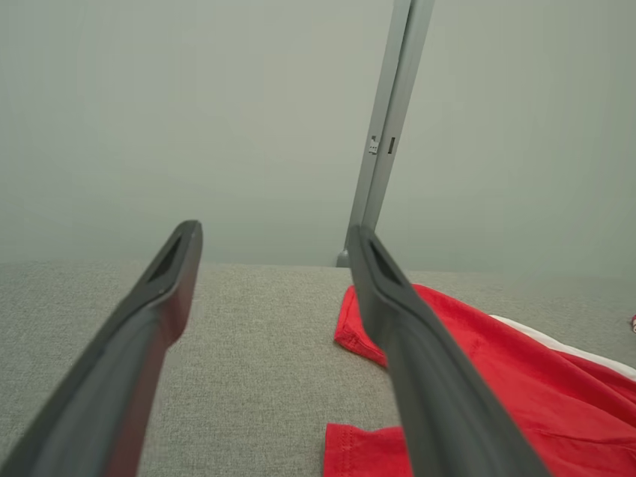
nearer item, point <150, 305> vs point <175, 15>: point <150, 305>
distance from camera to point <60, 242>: 58.0 cm
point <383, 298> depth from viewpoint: 8.6 cm
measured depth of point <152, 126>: 54.5 cm
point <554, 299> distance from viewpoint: 48.9 cm
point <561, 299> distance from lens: 49.3 cm
